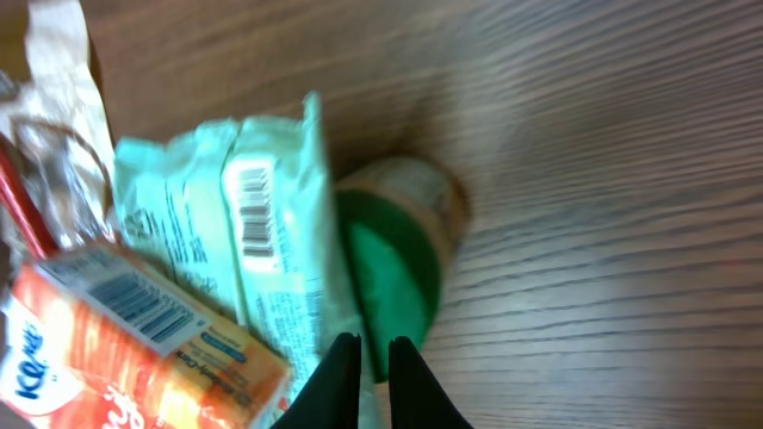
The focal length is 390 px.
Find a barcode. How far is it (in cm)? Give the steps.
Location: (147, 309)
Opposite edges: (127, 323), (154, 285)
Size in the image = sqrt((154 - 127)^2 + (323 - 285)^2) = 47 px
Physical size ≈ 1.3 cm
Depth = focal length * physical size / size in the image = 390 * 1.3 / 47 = 10.8 cm
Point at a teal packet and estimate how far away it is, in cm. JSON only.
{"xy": [223, 200], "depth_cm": 10.5}
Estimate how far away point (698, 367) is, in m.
0.170
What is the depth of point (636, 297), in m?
0.170
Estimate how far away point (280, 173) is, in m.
0.097
